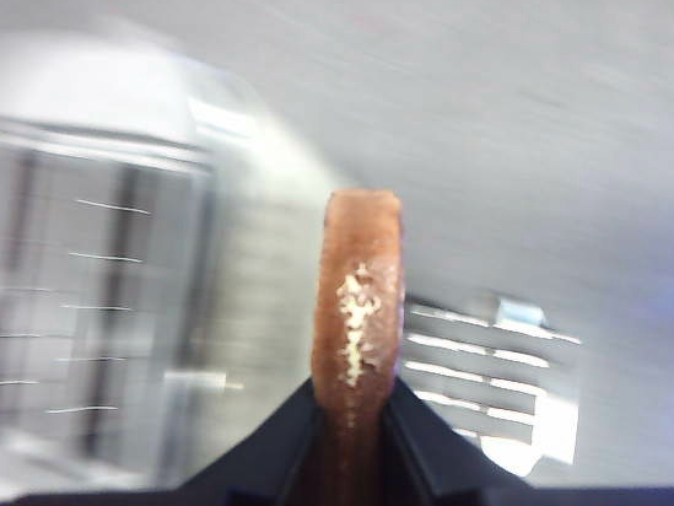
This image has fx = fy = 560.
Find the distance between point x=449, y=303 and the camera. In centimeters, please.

Roughly 37.6 cm from the viewpoint.

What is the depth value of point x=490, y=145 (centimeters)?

37.8 cm from the camera.

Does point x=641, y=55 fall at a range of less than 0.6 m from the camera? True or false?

true

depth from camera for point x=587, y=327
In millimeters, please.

Looks like 345 mm.

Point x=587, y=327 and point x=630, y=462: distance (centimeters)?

It's about 8.3 cm.

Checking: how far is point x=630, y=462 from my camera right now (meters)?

It's about 0.329 m away.

